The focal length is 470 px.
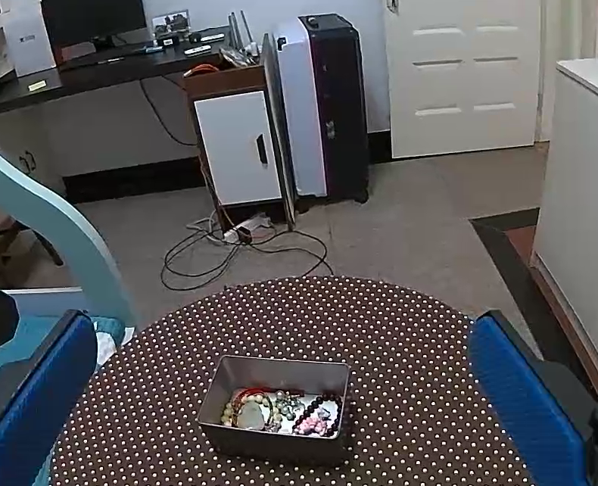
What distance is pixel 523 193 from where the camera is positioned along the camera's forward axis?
6.610ft

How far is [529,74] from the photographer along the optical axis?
2.120 metres

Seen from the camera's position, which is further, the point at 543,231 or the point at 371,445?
the point at 543,231

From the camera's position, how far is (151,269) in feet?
6.207

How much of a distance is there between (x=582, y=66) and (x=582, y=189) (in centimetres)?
35.5

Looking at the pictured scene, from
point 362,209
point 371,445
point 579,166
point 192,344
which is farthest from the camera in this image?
point 362,209

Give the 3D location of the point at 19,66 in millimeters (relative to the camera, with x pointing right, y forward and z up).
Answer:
(-1420, 1928, 853)

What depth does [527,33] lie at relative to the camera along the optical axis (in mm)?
1985

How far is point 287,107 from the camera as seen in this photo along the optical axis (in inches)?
71.28

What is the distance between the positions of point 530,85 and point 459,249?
1097mm

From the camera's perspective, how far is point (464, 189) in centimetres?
211.3

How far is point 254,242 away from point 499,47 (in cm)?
153.2

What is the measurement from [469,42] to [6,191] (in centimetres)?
206.7

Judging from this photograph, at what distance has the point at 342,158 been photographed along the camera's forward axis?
198.5 centimetres

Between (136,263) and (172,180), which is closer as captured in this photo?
(136,263)

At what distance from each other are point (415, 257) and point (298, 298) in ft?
3.977

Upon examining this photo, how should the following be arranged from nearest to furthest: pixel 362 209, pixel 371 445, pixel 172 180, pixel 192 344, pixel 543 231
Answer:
pixel 371 445 → pixel 192 344 → pixel 543 231 → pixel 362 209 → pixel 172 180

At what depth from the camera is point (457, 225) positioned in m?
1.904

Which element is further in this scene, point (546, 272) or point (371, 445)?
point (546, 272)

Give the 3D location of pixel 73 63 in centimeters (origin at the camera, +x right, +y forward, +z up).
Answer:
(-107.2, 190.9, 82.7)

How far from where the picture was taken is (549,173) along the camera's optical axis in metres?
1.357

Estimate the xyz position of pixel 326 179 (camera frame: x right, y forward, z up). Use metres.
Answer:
(0.122, 2.044, 0.281)

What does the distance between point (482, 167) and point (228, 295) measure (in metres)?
1.941
